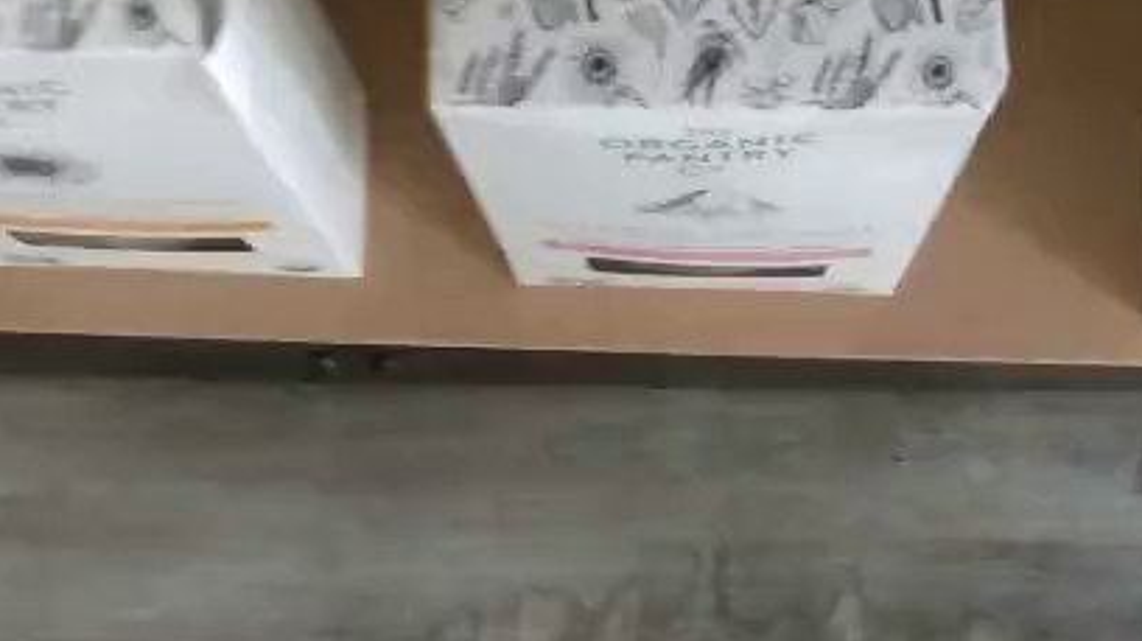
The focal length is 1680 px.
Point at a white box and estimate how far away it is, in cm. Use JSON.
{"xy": [723, 34], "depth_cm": 35.5}
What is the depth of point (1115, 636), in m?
0.588
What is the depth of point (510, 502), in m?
0.600
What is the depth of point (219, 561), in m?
0.600
